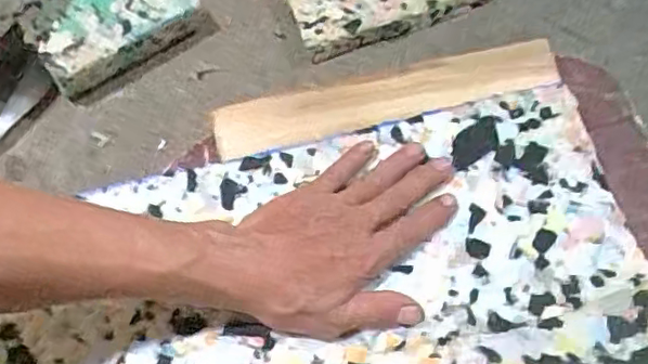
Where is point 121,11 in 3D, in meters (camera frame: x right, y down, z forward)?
(-0.192, -0.162, 0.627)

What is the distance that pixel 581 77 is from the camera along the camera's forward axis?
22.69 inches

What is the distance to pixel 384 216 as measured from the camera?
0.449 metres

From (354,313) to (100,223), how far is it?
164 mm

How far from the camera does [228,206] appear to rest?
47.2 cm

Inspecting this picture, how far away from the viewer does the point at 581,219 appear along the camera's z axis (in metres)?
0.466

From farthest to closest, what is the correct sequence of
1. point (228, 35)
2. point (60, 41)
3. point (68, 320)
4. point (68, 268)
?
point (228, 35), point (60, 41), point (68, 320), point (68, 268)

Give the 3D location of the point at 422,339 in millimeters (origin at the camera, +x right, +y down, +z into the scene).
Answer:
(64, 103, 431)

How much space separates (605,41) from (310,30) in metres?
0.301

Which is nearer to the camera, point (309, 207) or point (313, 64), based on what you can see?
point (309, 207)

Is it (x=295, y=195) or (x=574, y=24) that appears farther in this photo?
(x=574, y=24)

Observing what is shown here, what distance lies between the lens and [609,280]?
447 mm

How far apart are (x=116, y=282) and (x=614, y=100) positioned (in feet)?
1.411

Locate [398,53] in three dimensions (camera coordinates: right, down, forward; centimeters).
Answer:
(7.6, -13.1, 67.6)

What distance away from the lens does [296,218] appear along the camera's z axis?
441 millimetres

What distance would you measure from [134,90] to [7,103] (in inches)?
4.68

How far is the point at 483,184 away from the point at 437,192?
0.036 metres

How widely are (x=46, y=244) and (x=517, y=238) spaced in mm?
301

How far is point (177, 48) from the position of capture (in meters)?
0.656

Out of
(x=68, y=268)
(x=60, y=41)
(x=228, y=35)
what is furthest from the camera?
(x=228, y=35)

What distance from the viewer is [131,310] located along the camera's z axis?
1.444 ft

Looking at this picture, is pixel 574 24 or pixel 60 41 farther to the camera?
pixel 574 24

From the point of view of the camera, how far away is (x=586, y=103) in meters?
0.571
